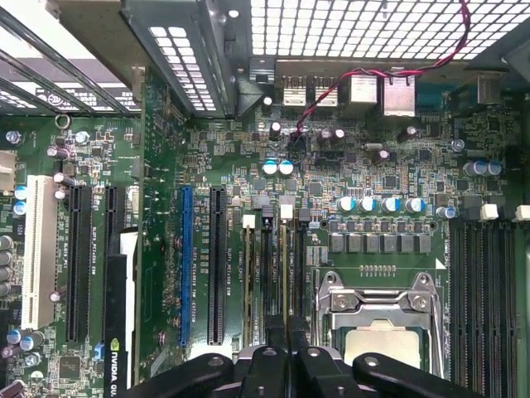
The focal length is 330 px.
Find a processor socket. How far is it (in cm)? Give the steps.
Location: (377, 332)
Opposite edges: (316, 323), (441, 324)
Size in the image = √((441 − 316)² + (324 − 323)²) = 125 px
Actual size ≈ 7.5 cm
Depth = focal length × actual size ÷ size in the image = 330 × 7.5 ÷ 125 = 19.8 cm
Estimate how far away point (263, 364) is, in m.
0.093
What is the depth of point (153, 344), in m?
0.139
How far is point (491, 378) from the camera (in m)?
0.192
